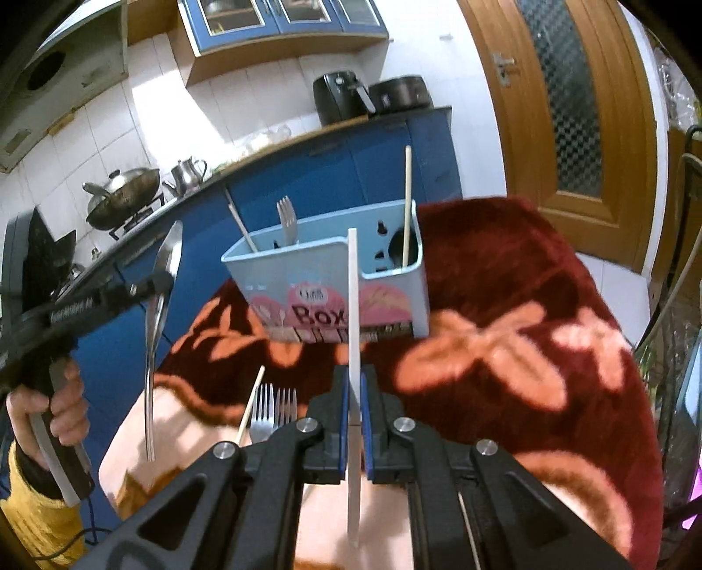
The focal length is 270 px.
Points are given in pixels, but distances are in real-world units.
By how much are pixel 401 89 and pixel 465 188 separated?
0.70m

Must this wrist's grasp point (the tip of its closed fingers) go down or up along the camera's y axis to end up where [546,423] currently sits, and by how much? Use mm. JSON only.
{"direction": "down", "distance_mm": 43}

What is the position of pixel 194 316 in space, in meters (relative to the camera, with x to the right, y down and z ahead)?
(-0.464, 0.034, 0.699)

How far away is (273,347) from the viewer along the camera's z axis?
0.29m

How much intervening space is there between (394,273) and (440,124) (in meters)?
1.37

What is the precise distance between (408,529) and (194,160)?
4.338 ft

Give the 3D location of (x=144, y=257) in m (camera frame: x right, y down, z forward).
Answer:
(-0.554, -0.126, 0.553)

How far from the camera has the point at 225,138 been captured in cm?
97.3

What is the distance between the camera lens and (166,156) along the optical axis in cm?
82.7

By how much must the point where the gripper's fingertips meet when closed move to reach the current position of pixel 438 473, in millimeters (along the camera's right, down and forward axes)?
(21, 7, -72)

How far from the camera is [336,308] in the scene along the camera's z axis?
23.9 cm

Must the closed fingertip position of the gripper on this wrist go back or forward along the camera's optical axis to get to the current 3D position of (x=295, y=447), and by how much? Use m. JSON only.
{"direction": "back", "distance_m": 0.061}

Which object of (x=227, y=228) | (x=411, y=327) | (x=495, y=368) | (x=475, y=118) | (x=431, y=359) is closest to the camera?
(x=495, y=368)

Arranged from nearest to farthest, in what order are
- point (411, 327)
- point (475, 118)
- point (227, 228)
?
1. point (411, 327)
2. point (227, 228)
3. point (475, 118)

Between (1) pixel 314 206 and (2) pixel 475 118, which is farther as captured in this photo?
(2) pixel 475 118

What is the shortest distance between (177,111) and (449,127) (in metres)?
1.38

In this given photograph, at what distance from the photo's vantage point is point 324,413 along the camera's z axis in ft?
0.29

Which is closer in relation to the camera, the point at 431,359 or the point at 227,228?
the point at 431,359

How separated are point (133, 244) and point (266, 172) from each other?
0.44 meters

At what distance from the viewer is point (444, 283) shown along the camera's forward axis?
0.29 m

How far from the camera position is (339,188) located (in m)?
0.90

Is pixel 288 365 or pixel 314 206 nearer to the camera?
pixel 288 365

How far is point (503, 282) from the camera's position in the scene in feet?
0.84

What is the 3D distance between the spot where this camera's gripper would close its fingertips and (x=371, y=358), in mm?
108

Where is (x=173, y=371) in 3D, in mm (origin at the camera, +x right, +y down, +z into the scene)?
(-256, 95, 316)

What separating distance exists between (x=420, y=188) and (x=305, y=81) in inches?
34.78

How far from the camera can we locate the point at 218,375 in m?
0.28
